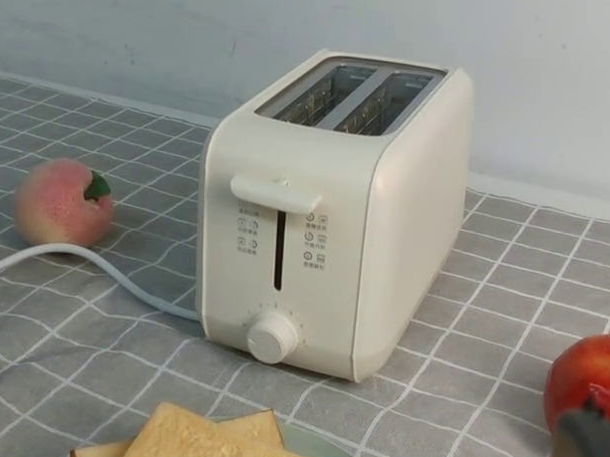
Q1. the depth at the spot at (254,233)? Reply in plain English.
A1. Close to 54.0 cm.

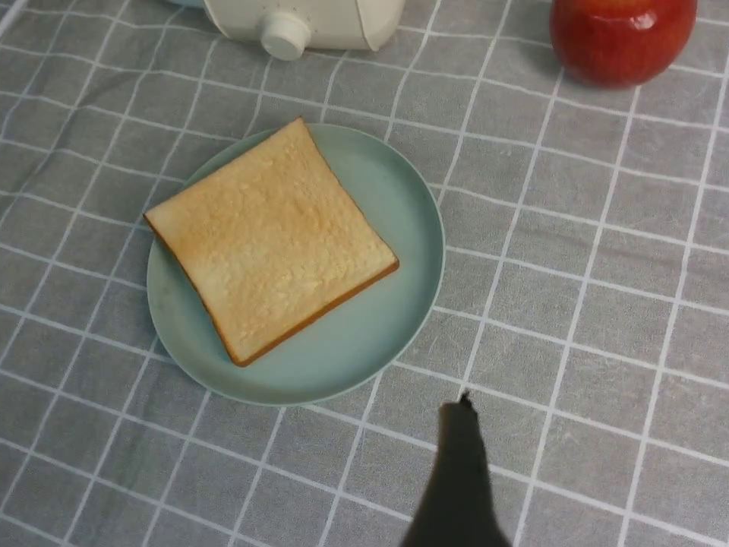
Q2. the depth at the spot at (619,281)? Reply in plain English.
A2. Close to 39.2 cm.

